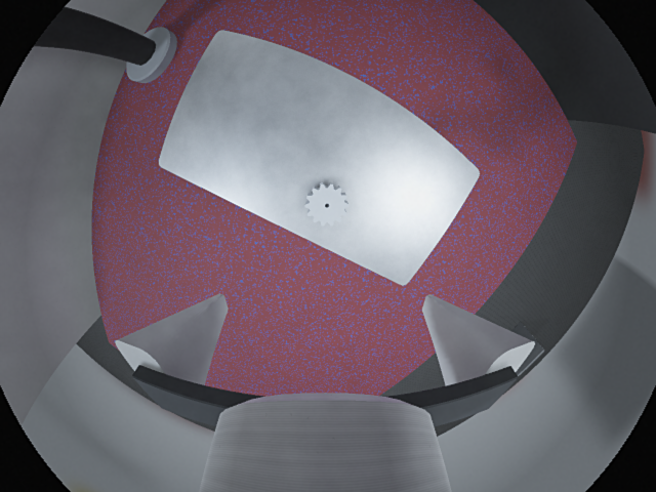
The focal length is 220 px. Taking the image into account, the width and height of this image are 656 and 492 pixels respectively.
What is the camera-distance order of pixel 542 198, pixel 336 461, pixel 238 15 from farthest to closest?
pixel 542 198 > pixel 238 15 > pixel 336 461

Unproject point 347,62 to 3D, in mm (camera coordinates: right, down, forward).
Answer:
(24, -218, 199)

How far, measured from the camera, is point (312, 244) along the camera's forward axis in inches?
11.57

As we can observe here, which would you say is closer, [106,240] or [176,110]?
[176,110]

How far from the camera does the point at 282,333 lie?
14.24 inches

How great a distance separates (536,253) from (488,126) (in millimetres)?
1821

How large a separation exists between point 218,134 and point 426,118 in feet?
0.857

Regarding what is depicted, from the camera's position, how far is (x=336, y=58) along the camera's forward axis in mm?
197

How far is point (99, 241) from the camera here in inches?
10.98

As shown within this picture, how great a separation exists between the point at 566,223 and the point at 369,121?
2.277 meters

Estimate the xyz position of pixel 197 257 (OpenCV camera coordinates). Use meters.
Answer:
(-0.200, 0.018, 0.298)

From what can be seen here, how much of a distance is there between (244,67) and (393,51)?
183 millimetres

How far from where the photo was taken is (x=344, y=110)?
0.224 meters

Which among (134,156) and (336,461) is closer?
(336,461)

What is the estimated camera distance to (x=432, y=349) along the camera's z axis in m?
0.398

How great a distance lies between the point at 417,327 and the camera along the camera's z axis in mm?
367

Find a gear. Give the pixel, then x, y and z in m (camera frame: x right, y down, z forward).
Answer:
(324, 198), at (-0.004, -0.055, 0.250)

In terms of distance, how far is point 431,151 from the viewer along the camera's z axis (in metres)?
0.244
